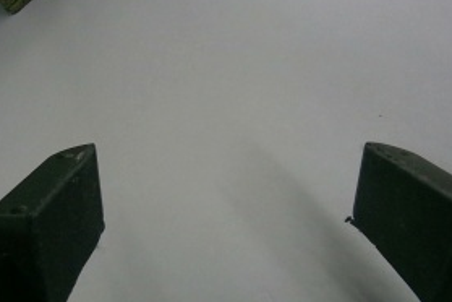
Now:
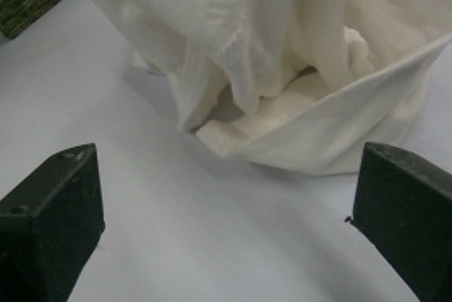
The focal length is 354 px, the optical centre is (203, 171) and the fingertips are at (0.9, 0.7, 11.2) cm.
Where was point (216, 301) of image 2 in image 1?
[223, 299]
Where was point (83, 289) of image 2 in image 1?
[84, 287]
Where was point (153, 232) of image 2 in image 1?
[157, 228]
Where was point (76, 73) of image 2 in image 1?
[80, 52]
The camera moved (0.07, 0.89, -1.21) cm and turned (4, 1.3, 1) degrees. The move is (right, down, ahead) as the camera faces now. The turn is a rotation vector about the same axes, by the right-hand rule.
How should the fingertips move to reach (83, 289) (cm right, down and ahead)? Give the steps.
Same point in image 1: (84, 287)
Lens distortion: small
Corrected for the turn = (84, 287) rotated by (-4, -1.3, -1) degrees = (74, 318)
Disparity in y = 318 - 289 = 29 px
Pixels from centre = 318 - 171 = 147 px
Depth = (focal length * move down - pixels from centre * move ahead) / disparity = (354 * 0.89 - 147 * (-1.21)) / 29 = (315.06 - (-177.87)) / 29 = 492.93 / 29 = 17.0 cm
Right of the camera = (x - centre x) * depth / focal length = (83 - 203) * 17.0 / 354 = -5.8 cm
Down from the camera = (y - centre y) * depth / focal length = (289 - 171) * 17.0 / 354 = 5.7 cm
From the fingertips = (right, down, depth) - fingertips = (-5.8, 5.7, 17.0) - (0.9, 0.7, 11.2) = (-6.7, 5.0, 5.8) cm
Between the fingers? no
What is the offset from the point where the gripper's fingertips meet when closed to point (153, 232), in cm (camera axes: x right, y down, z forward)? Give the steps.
Same point in image 1: (157, 228)
Lens distortion: small
Corrected for the turn = (157, 228) rotated by (-4, -1.3, -1) degrees = (149, 255)
Disparity in y = 255 - 232 = 23 px
Pixels from centre = 255 - 171 = 84 px
Depth = (focal length * move down - pixels from centre * move ahead) / disparity = (354 * 0.89 - 84 * (-1.21)) / 23 = (315.06 - (-101.64)) / 23 = 416.7 / 23 = 18.1 cm
Right of the camera = (x - centre x) * depth / focal length = (153 - 203) * 18.1 / 354 = -2.6 cm
Down from the camera = (y - centre y) * depth / focal length = (232 - 171) * 18.1 / 354 = 3.1 cm
From the fingertips = (right, down, depth) - fingertips = (-2.6, 3.1, 18.1) - (0.9, 0.7, 11.2) = (-3.5, 2.4, 6.9) cm
Between the fingers? no
